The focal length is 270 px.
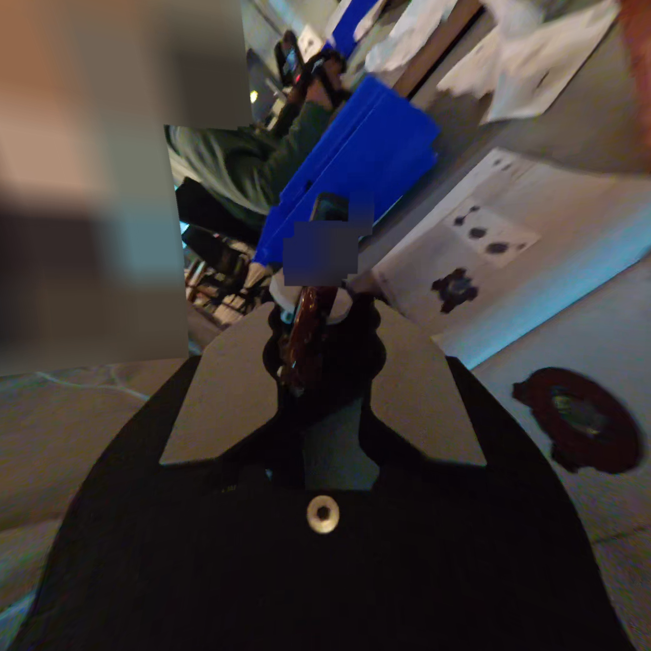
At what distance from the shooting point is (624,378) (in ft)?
0.448

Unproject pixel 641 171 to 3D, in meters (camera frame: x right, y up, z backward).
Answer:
(0.199, 0.097, -0.172)

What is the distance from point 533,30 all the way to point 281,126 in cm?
71.5

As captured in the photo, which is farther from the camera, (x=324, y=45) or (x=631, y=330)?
(x=324, y=45)

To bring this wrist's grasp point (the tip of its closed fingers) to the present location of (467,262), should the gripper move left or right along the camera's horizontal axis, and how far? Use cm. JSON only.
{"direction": "right", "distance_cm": 12.8}

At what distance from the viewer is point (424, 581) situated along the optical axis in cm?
4.2

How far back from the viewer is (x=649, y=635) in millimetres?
102

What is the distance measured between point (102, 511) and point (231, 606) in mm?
33

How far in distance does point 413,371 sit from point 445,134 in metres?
0.416

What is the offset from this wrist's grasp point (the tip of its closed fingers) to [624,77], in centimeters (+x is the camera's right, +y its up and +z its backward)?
(22.9, 17.9, -6.5)

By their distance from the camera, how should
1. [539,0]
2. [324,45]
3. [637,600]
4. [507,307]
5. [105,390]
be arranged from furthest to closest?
1. [324,45]
2. [539,0]
3. [105,390]
4. [507,307]
5. [637,600]

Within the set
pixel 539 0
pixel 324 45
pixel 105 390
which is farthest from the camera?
pixel 324 45

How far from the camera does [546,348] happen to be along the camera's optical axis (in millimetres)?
168

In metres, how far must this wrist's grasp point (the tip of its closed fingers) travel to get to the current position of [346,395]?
0.167

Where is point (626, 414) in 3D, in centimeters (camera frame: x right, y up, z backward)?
(14.4, -4.3, -13.1)

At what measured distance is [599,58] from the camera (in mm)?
233

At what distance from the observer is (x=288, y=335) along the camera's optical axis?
8.28 inches

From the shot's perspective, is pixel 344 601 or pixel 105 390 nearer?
pixel 344 601

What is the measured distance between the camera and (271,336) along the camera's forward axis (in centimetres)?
10.1

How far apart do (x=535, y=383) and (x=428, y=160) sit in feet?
0.957

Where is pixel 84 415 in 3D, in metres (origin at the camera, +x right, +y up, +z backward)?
(-0.193, -0.072, -0.219)

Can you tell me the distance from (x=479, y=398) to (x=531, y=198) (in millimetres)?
229

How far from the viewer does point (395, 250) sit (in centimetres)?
33.9

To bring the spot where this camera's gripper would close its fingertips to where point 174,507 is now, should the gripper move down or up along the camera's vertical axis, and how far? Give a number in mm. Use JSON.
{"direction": "down", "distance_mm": 46}

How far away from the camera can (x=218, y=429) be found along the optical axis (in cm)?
6.8

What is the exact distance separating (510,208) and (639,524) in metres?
0.222

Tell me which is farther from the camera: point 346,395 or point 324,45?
point 324,45
